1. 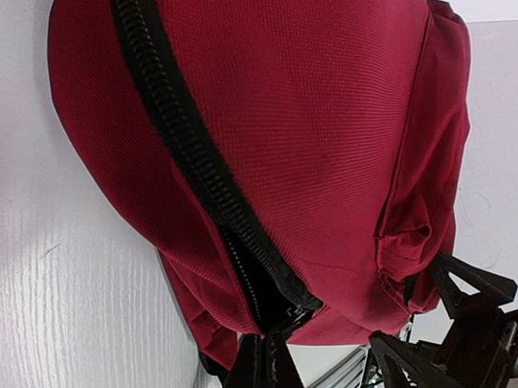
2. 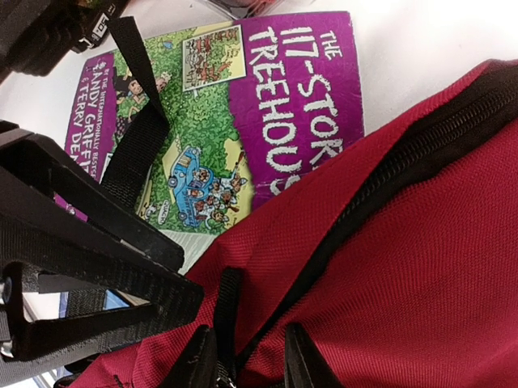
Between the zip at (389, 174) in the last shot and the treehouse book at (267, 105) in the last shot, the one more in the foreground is the zip.
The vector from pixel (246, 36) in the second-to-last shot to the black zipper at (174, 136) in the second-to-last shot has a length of 0.034 metres.
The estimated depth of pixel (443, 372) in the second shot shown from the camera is 0.081 metres.
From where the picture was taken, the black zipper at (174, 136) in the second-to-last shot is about 0.072 metres away.
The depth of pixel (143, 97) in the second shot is 0.157 metres.
